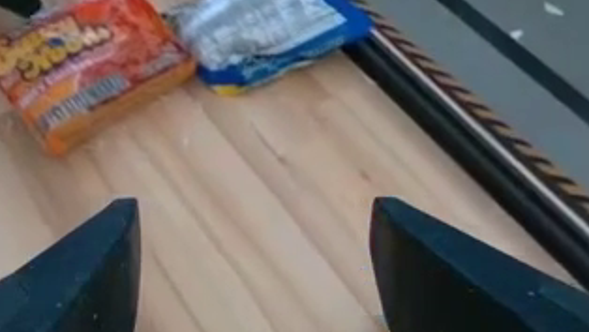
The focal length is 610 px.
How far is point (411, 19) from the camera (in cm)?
169.1
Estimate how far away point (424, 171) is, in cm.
44.5
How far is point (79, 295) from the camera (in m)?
0.069
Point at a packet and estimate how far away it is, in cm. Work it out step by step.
Position in the image: (94, 59)
Edges: (11, 106), (160, 18)
Span in pixels = sqrt((160 - 11)**2 + (106 - 18)**2) = 173 px
True span ~ 13.3 cm
Distance from the camera = focal length * true span / span in pixels = 610 * 13.3 / 173 = 46.9 cm
